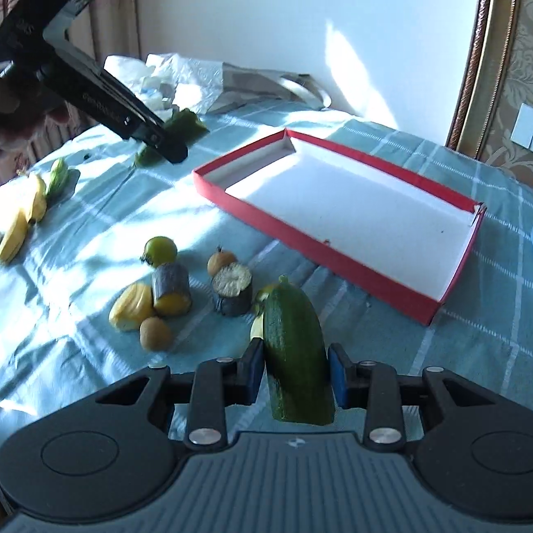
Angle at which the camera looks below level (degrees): 48
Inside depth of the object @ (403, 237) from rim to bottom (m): 0.031
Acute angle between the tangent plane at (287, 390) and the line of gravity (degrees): 52
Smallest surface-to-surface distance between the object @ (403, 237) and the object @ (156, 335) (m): 0.136
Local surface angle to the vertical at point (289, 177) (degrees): 89
